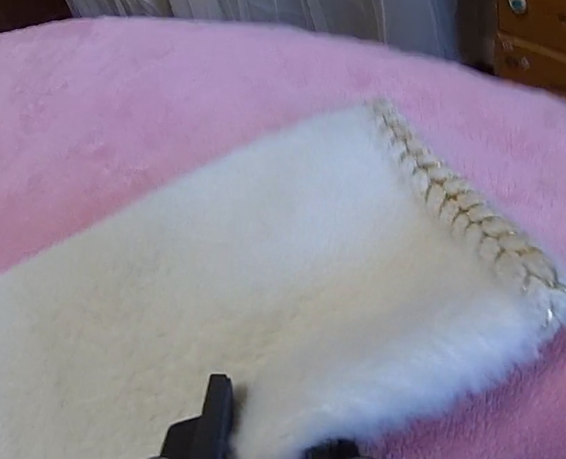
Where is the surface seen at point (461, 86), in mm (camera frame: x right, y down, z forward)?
(90, -73, 191)

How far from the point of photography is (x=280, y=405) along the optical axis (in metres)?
0.104

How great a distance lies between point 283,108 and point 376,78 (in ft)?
0.170

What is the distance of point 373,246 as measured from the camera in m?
0.139

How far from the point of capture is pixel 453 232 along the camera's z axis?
13.2cm

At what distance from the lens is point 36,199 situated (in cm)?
23.1

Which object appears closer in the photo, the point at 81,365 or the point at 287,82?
the point at 81,365

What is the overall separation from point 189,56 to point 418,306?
240 millimetres

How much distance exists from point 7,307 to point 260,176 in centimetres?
14.3

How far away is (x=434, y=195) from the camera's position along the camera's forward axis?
0.143m

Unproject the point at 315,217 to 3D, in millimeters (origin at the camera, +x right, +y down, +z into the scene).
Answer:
(12, -5, 153)

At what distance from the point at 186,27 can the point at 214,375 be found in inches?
11.77

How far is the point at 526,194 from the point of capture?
0.466 ft

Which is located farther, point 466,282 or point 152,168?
point 152,168

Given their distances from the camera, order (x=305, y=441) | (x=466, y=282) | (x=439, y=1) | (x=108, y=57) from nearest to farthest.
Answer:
(x=305, y=441)
(x=466, y=282)
(x=108, y=57)
(x=439, y=1)

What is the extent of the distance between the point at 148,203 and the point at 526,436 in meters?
0.175

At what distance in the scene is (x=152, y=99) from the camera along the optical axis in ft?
0.837

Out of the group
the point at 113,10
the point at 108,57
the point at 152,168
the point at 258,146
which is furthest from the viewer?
the point at 113,10

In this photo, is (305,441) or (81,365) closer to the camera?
(305,441)

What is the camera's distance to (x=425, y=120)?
0.594 feet

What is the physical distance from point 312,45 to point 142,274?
17.4 centimetres

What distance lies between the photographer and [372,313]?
0.398ft

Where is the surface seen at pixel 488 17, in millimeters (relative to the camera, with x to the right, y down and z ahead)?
(479, -504, 815)
